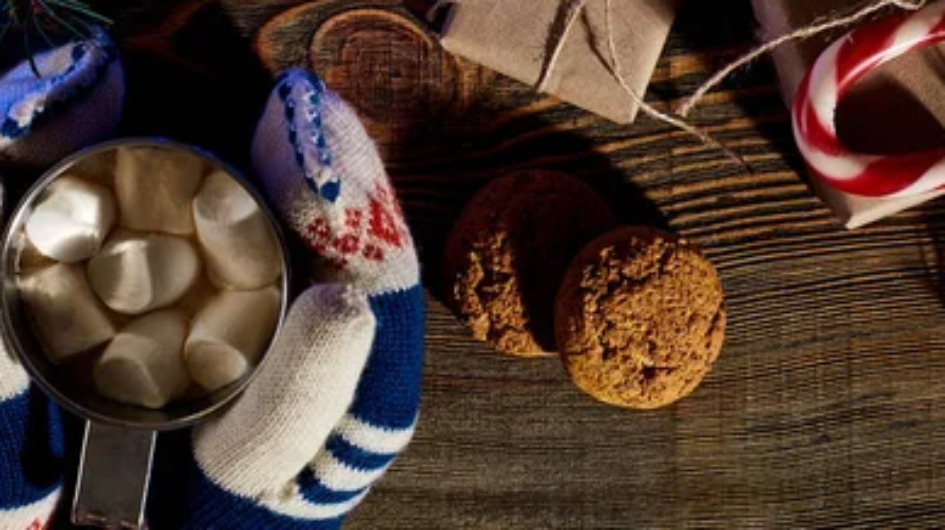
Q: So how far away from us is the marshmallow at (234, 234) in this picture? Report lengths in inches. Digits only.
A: 23.6
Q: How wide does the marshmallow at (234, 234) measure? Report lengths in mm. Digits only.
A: 24
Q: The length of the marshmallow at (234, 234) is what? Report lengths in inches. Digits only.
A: 1.6
